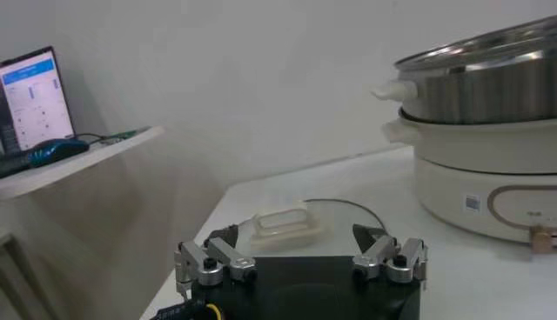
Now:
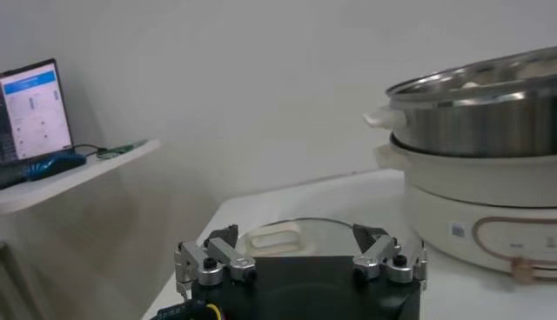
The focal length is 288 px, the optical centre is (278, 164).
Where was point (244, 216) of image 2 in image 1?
[250, 201]
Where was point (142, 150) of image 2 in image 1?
[145, 135]
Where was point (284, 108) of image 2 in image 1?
[287, 90]
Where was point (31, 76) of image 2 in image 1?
[29, 65]
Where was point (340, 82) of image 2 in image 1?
[344, 61]
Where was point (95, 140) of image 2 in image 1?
[97, 129]
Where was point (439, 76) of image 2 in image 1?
[450, 49]
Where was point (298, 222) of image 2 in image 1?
[306, 203]
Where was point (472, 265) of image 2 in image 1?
[486, 238]
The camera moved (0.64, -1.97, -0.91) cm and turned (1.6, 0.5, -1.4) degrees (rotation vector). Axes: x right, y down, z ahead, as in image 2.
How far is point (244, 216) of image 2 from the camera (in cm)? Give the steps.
Same point in image 1: (250, 201)
Lens distortion: small
Corrected for the turn = (250, 201) rotated by (-1.6, -0.5, 1.4) degrees = (246, 209)
Shift in y = 209 - 216 = -7 px, too small to triangulate
Estimated depth ≈ 67.0 cm
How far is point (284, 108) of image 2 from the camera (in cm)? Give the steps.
Same point in image 1: (287, 90)
Lens distortion: small
Corrected for the turn = (287, 90) rotated by (-1.6, -0.5, 1.4) degrees = (286, 99)
Shift in y = 99 - 108 = -9 px, too small to triangulate
Estimated depth ≈ 73.1 cm
